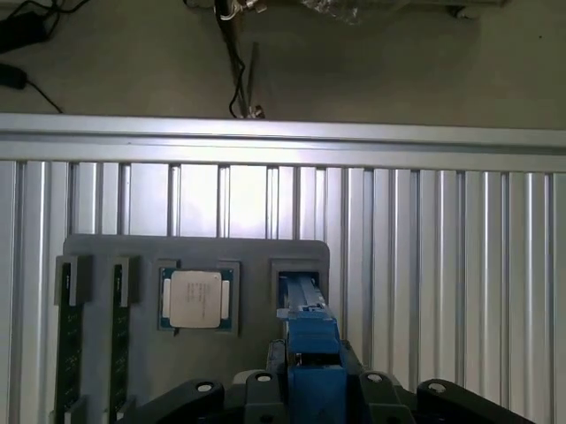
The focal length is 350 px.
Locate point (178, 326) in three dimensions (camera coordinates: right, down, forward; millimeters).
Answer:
(-77, 81, 255)

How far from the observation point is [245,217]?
11.04 inches

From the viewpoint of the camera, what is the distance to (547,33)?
1.206 meters

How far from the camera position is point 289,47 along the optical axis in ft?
3.705

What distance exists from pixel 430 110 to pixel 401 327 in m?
1.057

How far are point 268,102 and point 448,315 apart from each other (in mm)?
958

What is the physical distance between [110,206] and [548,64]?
150.5 centimetres

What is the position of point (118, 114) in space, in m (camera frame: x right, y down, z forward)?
(-0.514, -0.318, 1.081)

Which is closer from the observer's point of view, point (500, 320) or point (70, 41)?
point (500, 320)

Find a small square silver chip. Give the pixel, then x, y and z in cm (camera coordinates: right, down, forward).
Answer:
(196, 299), at (-6.3, 6.2, 25.6)

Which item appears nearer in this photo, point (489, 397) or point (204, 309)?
point (204, 309)

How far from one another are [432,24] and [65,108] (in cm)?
123.4

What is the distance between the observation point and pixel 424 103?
1158 mm

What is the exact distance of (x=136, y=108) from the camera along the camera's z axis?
1085mm

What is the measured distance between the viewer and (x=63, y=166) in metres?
0.271

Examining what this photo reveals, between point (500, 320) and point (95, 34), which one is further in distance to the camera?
point (95, 34)

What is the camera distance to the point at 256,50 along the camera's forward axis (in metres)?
1.121

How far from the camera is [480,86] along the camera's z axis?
46.36 inches
